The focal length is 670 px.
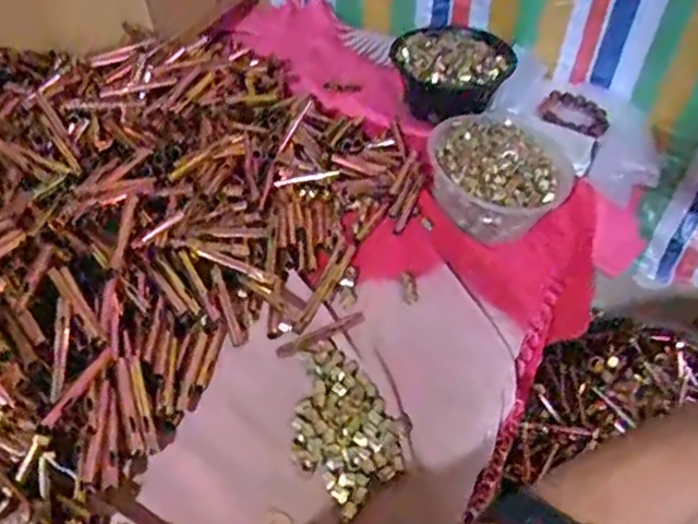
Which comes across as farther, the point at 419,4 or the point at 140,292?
the point at 419,4

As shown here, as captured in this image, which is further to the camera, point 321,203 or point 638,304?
point 638,304

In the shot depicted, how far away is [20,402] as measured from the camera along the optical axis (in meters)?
0.51

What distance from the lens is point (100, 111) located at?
0.75m

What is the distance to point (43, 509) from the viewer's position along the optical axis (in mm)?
480

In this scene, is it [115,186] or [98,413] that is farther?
[115,186]

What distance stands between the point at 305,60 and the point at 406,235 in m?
0.44

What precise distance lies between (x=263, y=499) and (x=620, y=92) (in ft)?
2.31

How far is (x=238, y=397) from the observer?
23.32 inches

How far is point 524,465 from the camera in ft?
3.02

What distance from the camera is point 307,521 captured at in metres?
0.52

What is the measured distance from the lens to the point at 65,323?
21.21 inches

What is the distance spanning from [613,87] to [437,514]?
2.095ft

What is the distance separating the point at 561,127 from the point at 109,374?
656mm

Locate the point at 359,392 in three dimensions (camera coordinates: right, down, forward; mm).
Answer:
(9, 116, 596)

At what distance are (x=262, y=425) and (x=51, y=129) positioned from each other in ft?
1.34

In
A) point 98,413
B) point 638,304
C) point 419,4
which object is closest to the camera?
point 98,413

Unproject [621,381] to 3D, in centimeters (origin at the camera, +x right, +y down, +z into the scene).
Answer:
(44.1, 19.4, 108.3)

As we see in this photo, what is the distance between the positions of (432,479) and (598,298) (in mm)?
753

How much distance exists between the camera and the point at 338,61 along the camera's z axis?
1035 mm

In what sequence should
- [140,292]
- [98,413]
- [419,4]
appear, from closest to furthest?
1. [98,413]
2. [140,292]
3. [419,4]

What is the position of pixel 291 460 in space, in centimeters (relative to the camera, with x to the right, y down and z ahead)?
(-4.7, 16.3, 54.9)

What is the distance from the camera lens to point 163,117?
723 millimetres
